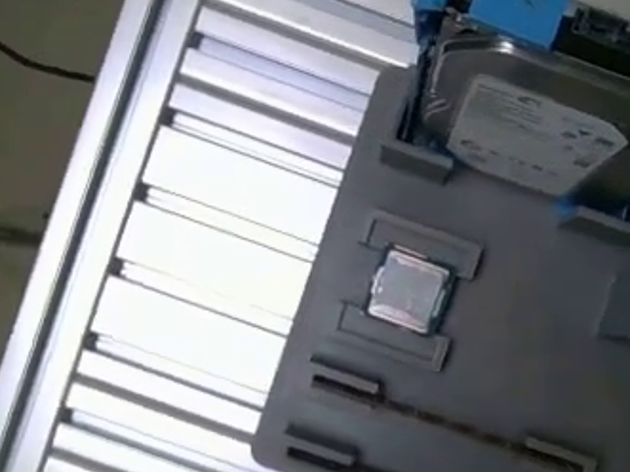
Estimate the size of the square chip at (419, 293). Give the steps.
True span ≈ 3.6 cm
Edges: (373, 277), (445, 303)
Apparent span = √((445 - 373)² + (303 - 277)²) = 77 px
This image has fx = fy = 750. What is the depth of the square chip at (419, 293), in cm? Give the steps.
Depth = focal length · true span / apparent span = 750 · 3.6 / 77 = 35.1 cm
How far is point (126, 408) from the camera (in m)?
0.38
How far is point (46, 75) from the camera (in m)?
1.12
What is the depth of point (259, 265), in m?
0.37
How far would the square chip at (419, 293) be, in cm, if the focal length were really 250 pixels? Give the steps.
Depth = focal length · true span / apparent span = 250 · 3.6 / 77 = 11.7 cm
